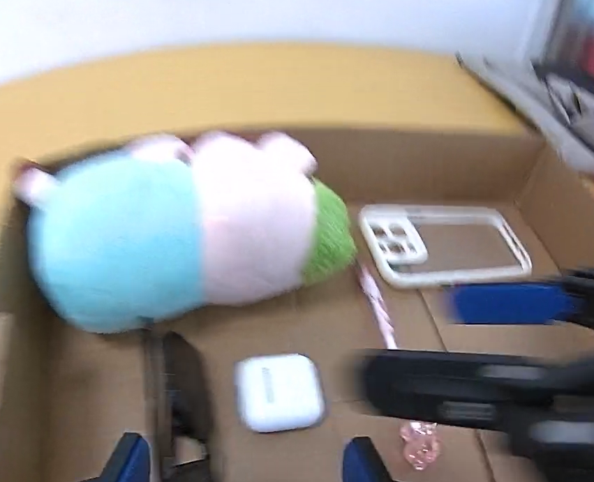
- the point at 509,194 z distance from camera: 41.4 centimeters
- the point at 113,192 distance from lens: 21.7 centimeters
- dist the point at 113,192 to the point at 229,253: 7.4 centimeters
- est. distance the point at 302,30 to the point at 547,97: 43.2 centimeters
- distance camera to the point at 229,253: 24.4 centimeters
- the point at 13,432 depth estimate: 15.9 centimeters
